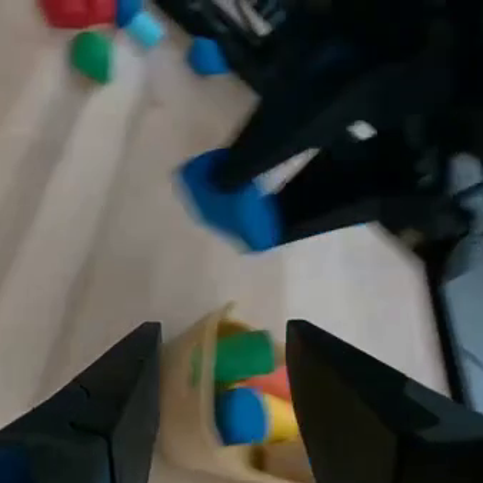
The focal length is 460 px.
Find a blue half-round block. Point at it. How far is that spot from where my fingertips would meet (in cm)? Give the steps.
Where the fingertips would meet: pixel (220, 337), depth ≈ 10.9 cm
Blue half-round block: pixel (243, 427), depth ≈ 25.1 cm
Ahead = object depth - fingertip depth = 25.1 - 10.9 = 14.2 cm
Right of the fingertips ≈ 2.7 cm
Down from the fingertips ≈ 7.4 cm
Total distance = √(ahead² + right² + down²) = √(14.2² + 2.7² + 7.4²) = 16.2 cm
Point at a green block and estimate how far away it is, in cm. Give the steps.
Position in the image: (90, 47)
Edges: (90, 77), (92, 31)
Size in pixels = √((92 - 90)² + (77 - 31)²) = 46 px
Physical size ≈ 3.8 cm
Distance = focal length × physical size / size in pixels = 460 × 3.8 / 46 = 38.0 cm
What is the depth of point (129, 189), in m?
0.36
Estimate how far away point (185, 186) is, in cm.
17.3
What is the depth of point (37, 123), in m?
0.33
